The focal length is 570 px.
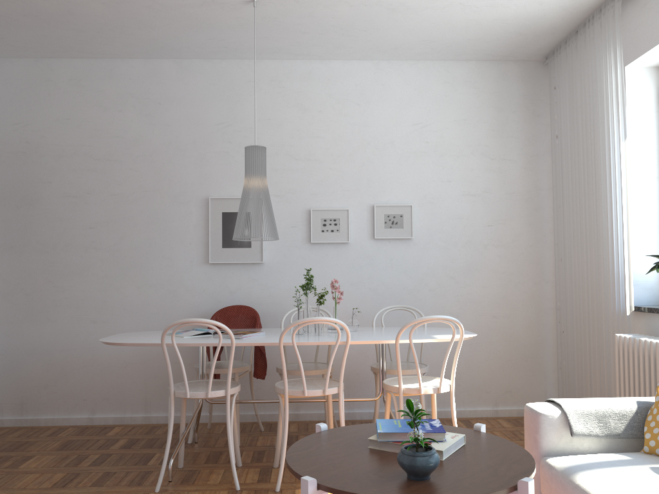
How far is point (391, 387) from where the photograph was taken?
320cm

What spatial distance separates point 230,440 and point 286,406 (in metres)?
0.35

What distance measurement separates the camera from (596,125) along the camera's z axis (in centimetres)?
383

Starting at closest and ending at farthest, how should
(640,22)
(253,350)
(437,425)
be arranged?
(437,425) < (640,22) < (253,350)

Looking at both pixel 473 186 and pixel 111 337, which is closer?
pixel 111 337

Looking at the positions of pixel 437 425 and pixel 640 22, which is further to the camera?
pixel 640 22

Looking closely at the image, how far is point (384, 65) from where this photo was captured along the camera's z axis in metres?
4.68

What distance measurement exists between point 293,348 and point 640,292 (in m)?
2.50

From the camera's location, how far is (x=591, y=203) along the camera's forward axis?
390 centimetres

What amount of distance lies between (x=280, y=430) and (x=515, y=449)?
2.10 metres

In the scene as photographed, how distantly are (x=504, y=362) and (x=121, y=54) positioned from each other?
3920mm

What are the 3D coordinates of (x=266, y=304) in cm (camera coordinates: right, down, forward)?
(-50, 38, 456)

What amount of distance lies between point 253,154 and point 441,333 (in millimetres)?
1614

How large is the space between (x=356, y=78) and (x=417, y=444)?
3.88m

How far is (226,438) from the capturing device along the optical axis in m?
4.04

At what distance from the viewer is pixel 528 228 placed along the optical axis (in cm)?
467

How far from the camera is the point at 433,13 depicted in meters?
3.86

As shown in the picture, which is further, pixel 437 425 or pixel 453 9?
pixel 453 9

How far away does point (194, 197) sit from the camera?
4.57 meters

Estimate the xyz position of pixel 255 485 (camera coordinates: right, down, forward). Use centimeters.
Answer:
(-40, 124, 310)

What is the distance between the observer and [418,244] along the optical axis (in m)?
4.63

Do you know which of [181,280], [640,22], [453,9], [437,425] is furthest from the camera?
[181,280]

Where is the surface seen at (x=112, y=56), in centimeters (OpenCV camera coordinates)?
(-173, -160, 454)
